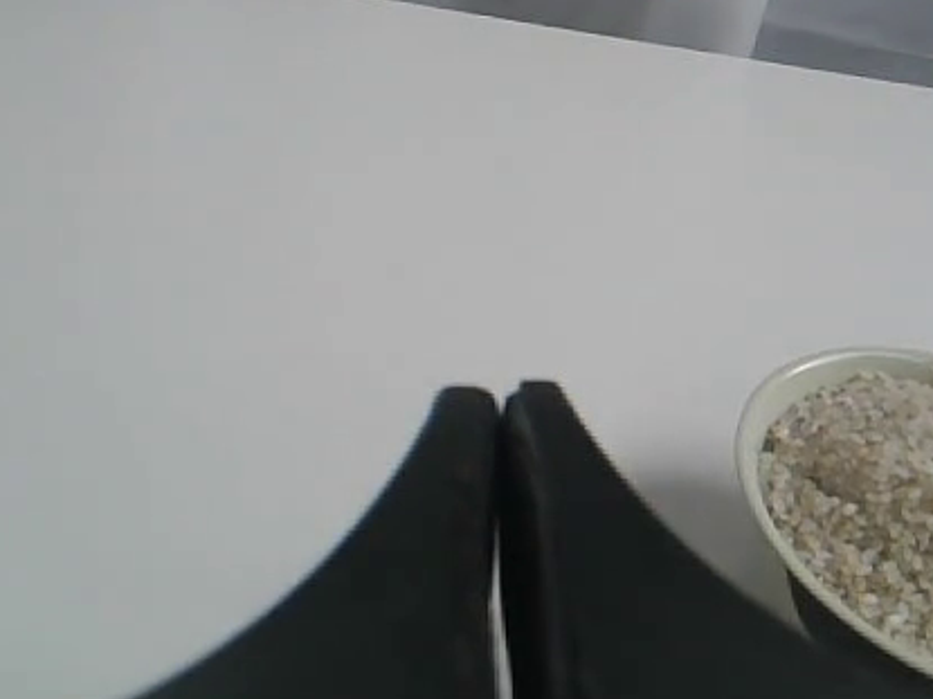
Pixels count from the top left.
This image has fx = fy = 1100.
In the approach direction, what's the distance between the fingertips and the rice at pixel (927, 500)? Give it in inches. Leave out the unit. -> 6.1
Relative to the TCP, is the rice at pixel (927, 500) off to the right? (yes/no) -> Yes.
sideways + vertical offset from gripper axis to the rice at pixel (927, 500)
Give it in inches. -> 4.6 right; 4.2 down
